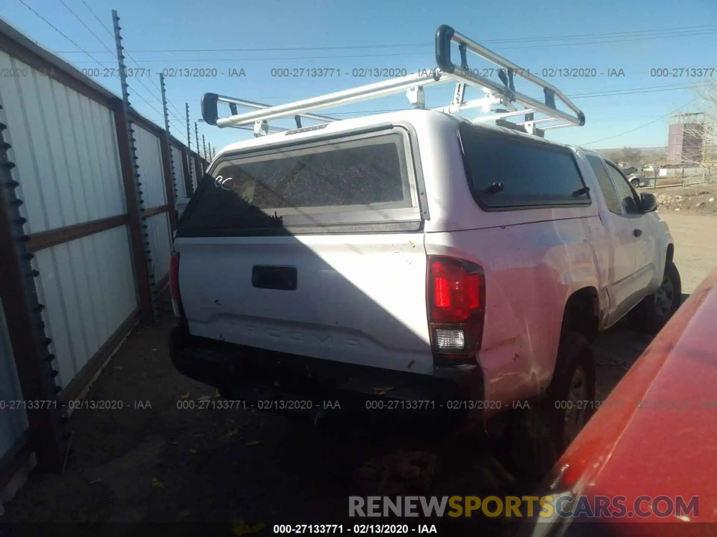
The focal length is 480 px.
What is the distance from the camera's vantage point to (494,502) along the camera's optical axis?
107 inches

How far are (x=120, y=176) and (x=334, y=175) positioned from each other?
4.07 m

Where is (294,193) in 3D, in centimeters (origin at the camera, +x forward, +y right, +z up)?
(285, -38, 45)

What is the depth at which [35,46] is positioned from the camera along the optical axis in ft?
11.9

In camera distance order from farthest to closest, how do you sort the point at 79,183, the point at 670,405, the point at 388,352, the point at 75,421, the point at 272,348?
the point at 79,183, the point at 75,421, the point at 272,348, the point at 388,352, the point at 670,405

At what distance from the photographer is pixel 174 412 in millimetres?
3953

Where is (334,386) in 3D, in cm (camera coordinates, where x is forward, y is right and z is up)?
(252, -12, -62)

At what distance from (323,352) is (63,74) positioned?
3731 millimetres

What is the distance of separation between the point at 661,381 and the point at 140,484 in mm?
2928

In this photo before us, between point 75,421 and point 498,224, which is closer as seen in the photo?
point 498,224

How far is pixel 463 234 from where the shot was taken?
85.1 inches

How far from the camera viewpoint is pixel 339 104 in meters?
3.45

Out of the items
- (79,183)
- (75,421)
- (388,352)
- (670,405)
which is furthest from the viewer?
(79,183)

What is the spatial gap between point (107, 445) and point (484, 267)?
9.86 feet

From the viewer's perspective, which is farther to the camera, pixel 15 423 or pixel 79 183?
pixel 79 183

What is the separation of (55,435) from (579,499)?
3.18 m

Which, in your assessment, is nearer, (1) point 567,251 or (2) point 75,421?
(1) point 567,251

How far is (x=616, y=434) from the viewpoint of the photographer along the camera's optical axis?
4.17ft

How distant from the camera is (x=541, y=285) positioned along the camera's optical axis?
2539mm

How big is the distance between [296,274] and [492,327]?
1.04 meters

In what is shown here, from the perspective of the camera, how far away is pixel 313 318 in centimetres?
255

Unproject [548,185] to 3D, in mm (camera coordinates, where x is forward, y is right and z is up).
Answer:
(3160, 1252, 550)

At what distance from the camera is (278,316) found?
8.80 ft
